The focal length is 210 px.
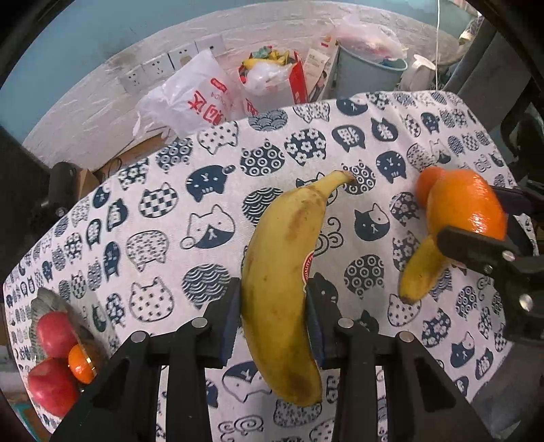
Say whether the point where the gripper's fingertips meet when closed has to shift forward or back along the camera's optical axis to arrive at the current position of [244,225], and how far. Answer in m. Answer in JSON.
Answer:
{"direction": "forward", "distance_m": 0.047}

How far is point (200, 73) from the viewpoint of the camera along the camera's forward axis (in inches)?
17.11

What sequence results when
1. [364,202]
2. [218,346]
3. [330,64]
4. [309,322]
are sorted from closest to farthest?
[218,346] < [309,322] < [364,202] < [330,64]

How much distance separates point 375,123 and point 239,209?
0.18 meters

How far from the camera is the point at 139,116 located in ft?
1.44

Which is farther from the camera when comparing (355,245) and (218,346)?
(355,245)

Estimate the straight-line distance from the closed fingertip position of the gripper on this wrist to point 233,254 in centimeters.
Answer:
5.1

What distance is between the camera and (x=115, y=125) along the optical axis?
0.53 metres

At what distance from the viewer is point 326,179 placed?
12.8cm

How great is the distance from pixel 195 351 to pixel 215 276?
0.10 metres

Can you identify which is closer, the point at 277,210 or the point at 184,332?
the point at 184,332

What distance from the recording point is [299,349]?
0.09m

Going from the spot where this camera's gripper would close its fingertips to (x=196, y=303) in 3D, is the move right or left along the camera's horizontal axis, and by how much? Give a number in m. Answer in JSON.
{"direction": "left", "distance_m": 0.059}

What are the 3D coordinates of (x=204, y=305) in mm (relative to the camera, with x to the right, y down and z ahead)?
(-53, 61, 154)

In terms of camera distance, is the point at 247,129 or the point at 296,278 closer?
the point at 296,278

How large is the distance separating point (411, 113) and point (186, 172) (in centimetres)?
28.6

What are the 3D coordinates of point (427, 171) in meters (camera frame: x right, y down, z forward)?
(0.158, -0.058, 0.161)

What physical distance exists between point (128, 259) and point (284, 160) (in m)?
0.17

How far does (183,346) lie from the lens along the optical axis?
2.44 inches

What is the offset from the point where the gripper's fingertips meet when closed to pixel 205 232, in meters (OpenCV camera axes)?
(-0.056, -0.032, 0.043)

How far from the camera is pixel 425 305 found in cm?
15.3

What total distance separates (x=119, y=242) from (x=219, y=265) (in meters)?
0.10

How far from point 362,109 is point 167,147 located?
0.22 m

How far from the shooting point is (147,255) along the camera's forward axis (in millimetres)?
158

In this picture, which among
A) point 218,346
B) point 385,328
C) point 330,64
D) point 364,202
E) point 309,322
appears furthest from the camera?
point 330,64

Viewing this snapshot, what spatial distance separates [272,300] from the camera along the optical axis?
0.312ft

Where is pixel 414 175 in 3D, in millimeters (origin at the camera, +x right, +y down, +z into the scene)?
(164, -61, 192)
